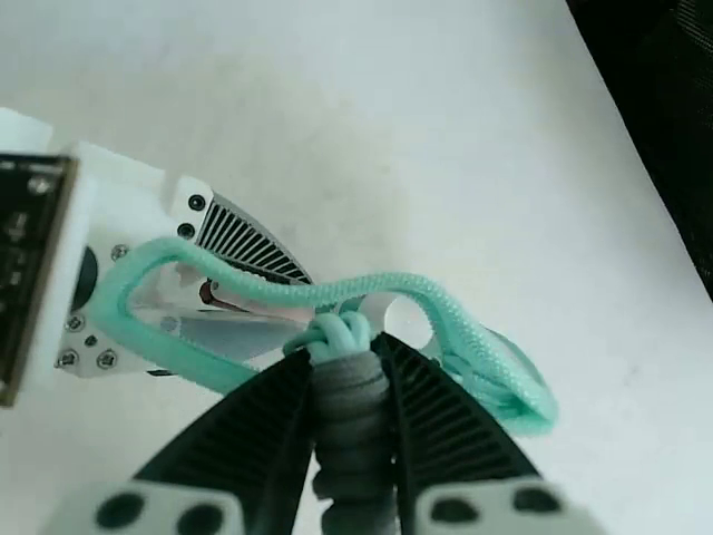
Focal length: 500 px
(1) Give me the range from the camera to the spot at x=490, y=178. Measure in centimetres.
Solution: about 35.7 centimetres
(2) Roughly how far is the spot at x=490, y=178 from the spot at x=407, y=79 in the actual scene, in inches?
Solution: about 3.6 inches
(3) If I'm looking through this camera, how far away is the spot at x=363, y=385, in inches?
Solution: about 4.3 inches
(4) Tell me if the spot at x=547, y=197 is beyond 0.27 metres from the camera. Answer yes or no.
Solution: yes
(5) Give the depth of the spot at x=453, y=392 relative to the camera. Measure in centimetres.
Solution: about 10.7 centimetres
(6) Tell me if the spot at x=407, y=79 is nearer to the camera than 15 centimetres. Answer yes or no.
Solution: no
